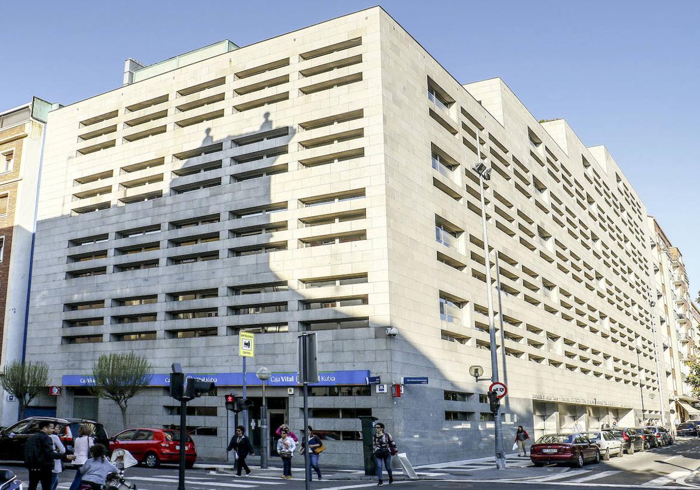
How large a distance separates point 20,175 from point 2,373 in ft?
43.8

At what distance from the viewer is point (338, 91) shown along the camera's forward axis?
110ft

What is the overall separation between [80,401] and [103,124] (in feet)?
57.4

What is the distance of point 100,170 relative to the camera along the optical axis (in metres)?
40.8

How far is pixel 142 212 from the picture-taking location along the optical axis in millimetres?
38062

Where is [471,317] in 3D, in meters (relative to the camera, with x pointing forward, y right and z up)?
(36.72, 6.95, -4.17)

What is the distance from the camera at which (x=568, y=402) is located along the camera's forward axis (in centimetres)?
4969

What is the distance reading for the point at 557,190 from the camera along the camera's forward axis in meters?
57.4

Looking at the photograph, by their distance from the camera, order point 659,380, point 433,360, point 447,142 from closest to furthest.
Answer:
1. point 433,360
2. point 447,142
3. point 659,380

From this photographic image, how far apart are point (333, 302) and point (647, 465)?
50.4 ft

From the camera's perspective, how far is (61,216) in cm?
4141

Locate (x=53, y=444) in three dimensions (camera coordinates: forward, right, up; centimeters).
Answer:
(1359, -630, -424)

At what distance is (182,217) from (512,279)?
22509 mm

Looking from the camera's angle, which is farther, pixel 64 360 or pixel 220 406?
pixel 64 360

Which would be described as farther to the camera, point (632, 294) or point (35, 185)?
point (632, 294)

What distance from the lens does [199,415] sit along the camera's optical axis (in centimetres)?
3269

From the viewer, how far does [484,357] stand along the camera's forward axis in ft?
123

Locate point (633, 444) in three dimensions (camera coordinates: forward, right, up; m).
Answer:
(36.78, 16.29, -11.50)

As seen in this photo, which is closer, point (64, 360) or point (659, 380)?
point (64, 360)

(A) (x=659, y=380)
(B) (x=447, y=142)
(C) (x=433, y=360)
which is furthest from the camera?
(A) (x=659, y=380)

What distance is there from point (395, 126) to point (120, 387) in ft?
64.0

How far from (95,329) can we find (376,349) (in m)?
18.4

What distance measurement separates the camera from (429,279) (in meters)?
32.9
